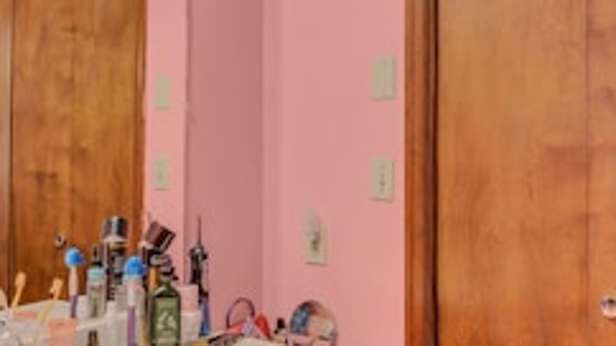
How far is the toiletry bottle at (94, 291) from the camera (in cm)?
147.7
